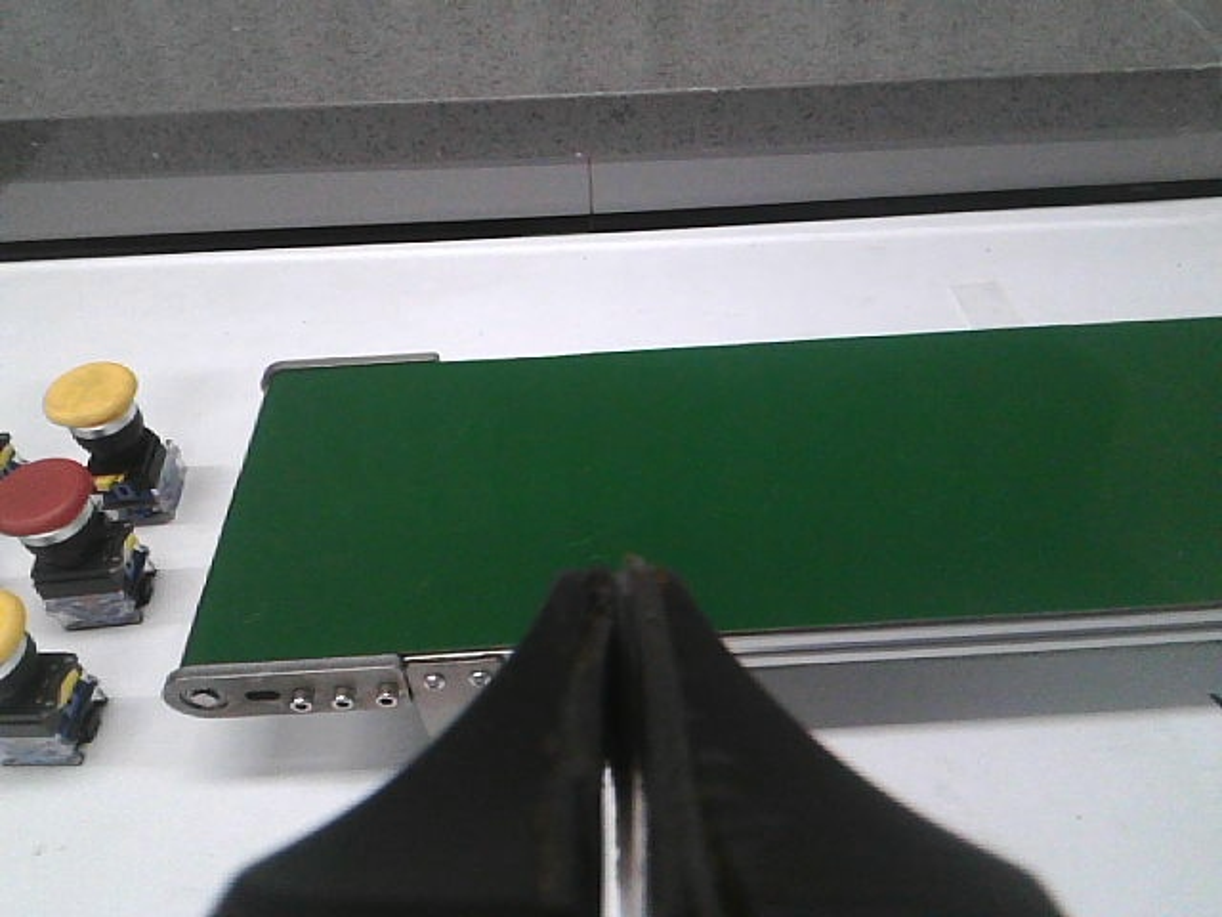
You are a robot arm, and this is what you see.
Which way does the red button @ (44, 495) travel if it's shoved outward, away from the photo's middle, right or left? Answer: left
After spinning the image a half circle, would the red button @ (44, 495) lie left or right of centre? Answer: right
